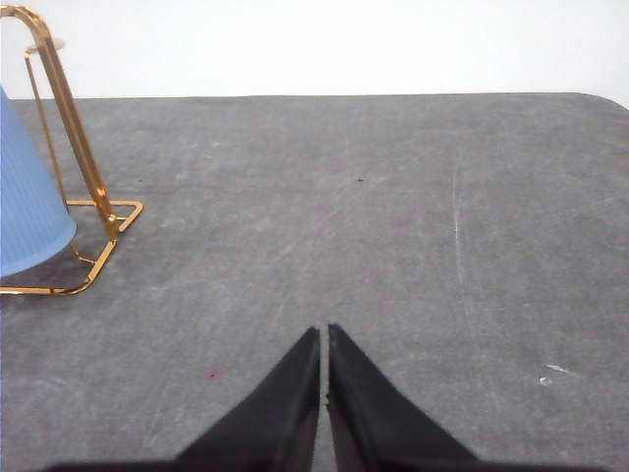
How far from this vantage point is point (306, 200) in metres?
0.41

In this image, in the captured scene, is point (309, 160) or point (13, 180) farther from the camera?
point (309, 160)

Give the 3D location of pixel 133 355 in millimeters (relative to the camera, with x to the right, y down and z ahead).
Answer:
(-111, 71, 262)

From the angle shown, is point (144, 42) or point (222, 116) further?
point (144, 42)

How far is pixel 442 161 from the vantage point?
0.47m

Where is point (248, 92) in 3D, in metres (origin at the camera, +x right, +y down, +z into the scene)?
(-0.114, -0.216, 0.677)

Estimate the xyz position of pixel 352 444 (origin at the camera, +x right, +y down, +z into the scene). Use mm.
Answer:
(5, 39, 83)

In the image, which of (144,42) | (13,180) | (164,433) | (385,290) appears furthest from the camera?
(144,42)

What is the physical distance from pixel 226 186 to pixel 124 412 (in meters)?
0.25

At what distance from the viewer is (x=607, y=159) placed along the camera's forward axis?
1.534 feet

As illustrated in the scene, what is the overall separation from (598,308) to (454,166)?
0.707 feet

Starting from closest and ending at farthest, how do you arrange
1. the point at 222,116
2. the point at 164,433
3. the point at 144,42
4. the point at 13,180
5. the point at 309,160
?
the point at 164,433 < the point at 13,180 < the point at 309,160 < the point at 222,116 < the point at 144,42

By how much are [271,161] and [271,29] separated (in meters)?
0.25

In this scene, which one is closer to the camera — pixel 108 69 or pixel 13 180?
pixel 13 180

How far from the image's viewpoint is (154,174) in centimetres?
46.1

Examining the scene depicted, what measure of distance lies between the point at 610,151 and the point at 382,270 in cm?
33.4

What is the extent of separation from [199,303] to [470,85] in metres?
0.54

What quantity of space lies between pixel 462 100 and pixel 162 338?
0.54m

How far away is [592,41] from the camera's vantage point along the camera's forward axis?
61.4cm

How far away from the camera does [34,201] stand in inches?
10.47

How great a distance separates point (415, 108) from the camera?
616 mm

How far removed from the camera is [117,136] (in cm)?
55.1

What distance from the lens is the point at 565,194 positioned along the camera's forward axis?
411 mm
